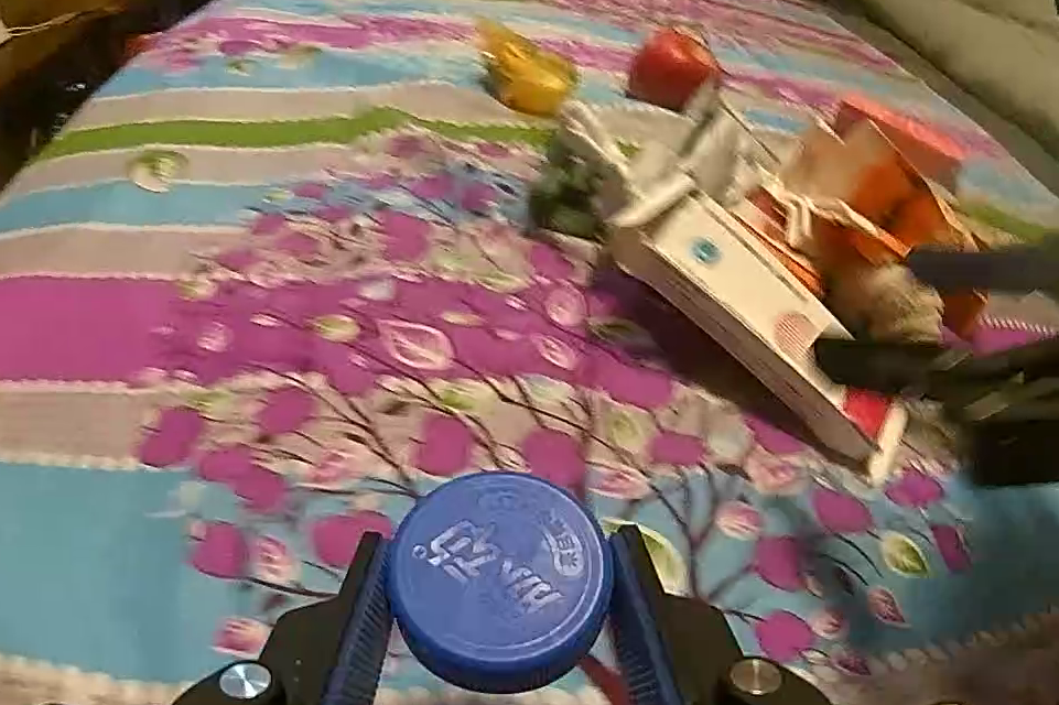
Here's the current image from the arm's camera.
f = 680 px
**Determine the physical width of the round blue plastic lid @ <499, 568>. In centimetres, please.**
3.6 cm

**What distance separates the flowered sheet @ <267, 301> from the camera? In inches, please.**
10.6 in

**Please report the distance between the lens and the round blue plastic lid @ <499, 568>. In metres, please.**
0.107 m

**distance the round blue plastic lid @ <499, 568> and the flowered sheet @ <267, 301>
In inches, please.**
7.9 in

